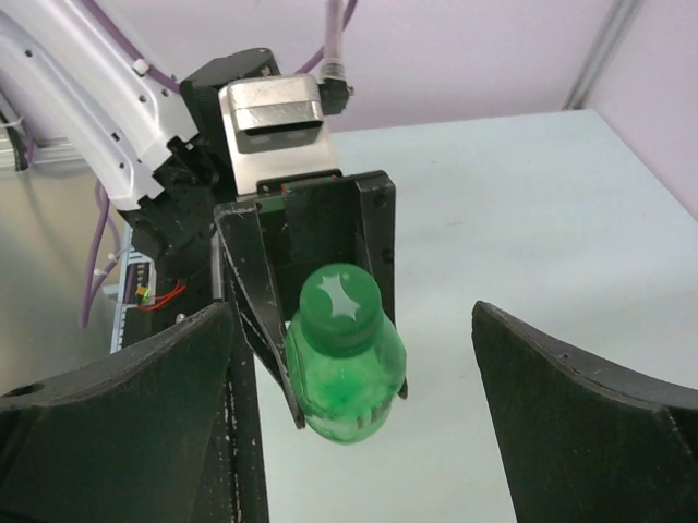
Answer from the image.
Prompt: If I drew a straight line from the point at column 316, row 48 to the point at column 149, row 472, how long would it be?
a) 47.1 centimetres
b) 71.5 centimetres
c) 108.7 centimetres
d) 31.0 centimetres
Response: b

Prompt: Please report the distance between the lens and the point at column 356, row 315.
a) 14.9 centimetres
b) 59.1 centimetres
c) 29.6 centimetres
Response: a

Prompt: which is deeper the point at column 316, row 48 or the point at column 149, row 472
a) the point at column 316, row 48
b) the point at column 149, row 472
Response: a

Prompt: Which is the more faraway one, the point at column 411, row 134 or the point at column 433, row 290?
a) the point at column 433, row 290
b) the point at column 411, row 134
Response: b

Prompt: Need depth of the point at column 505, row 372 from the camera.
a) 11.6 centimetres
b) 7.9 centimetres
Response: a

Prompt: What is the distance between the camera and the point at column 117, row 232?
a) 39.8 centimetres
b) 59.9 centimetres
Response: b

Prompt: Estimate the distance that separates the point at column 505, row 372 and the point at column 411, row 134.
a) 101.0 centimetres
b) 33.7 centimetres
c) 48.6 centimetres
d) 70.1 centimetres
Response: d

